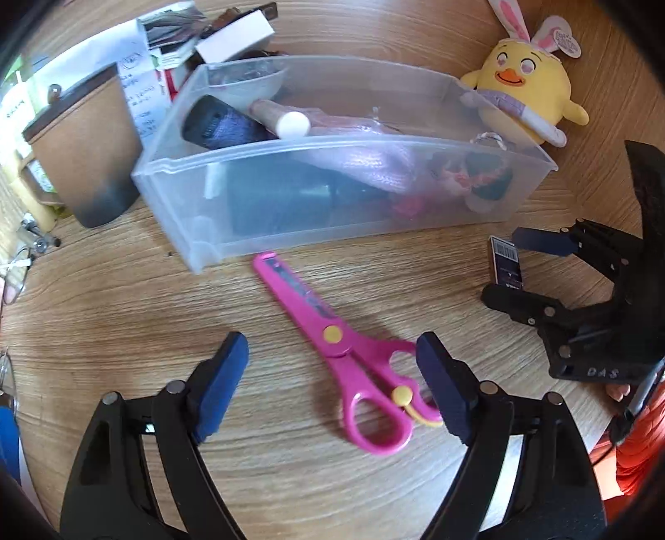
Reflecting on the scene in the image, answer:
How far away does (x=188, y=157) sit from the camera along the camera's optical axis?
0.076 m

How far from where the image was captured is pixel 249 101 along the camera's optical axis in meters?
0.197

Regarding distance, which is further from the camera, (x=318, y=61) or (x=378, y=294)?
(x=318, y=61)

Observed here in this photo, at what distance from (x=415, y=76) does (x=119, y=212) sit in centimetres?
29.9

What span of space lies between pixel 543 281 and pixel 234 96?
31.9cm

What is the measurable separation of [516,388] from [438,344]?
3.46 inches

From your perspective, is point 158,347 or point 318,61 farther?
point 318,61

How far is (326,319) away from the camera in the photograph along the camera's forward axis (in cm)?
12.4

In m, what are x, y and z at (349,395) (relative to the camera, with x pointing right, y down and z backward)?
(0.008, 0.058, -0.107)

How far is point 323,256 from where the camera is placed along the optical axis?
151mm

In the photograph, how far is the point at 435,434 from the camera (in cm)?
10.3

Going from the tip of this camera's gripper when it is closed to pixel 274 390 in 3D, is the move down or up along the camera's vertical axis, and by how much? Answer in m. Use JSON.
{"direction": "down", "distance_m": 0.024}

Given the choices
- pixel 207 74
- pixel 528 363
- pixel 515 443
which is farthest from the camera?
pixel 207 74

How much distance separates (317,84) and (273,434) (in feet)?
0.881

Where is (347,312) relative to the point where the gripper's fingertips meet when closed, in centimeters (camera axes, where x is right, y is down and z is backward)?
(0.8, -1.1, -0.4)

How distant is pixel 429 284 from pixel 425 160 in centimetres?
7.5

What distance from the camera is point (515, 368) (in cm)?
12.3

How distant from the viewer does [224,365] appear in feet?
0.272

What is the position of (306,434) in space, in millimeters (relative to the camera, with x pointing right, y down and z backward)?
(-12, 78, -101)

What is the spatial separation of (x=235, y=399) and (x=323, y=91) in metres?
0.257

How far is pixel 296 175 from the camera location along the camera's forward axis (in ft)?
0.331

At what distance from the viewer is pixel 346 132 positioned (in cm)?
10.1

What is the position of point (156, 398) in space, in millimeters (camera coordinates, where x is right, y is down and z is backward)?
(-57, 42, -60)

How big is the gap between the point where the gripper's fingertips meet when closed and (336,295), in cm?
2.2

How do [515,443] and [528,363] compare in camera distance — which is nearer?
[515,443]

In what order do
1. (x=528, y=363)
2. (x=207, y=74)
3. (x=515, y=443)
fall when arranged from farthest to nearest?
(x=207, y=74) > (x=528, y=363) > (x=515, y=443)

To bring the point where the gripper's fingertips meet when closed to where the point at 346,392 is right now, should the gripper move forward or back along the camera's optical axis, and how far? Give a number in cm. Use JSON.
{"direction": "back", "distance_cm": 2.3}
